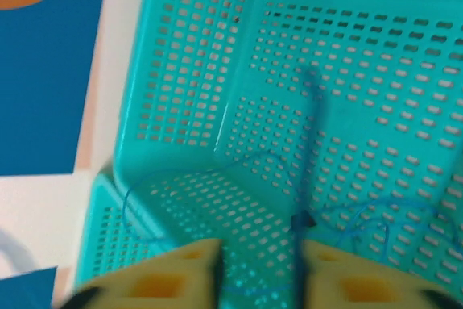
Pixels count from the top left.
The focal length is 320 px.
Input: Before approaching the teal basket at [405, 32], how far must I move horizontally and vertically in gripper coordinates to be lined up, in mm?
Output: 103 right; 41 up
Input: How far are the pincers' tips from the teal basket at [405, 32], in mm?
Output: 200
